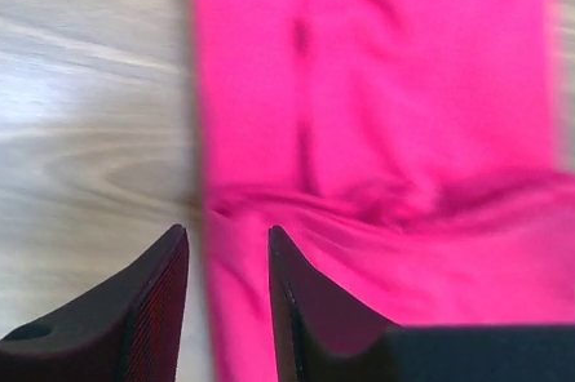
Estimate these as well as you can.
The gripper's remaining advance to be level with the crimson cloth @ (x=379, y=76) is 10.7 cm.
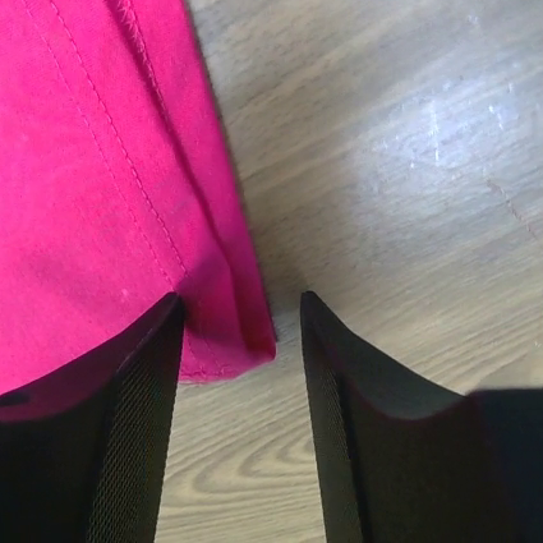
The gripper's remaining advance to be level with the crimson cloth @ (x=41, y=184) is 2.2 cm.
